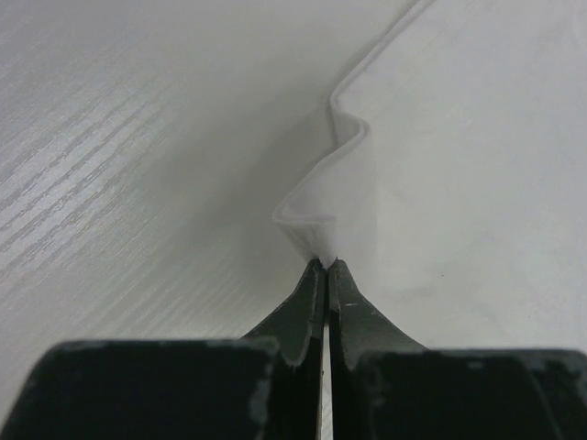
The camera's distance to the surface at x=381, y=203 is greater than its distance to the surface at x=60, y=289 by 3.5 cm.
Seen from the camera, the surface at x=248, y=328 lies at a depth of 17.9 cm.
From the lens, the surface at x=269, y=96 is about 16.9 cm away.
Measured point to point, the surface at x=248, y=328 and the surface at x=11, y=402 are 8.9 cm apart.
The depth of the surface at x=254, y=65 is 16.6 cm.
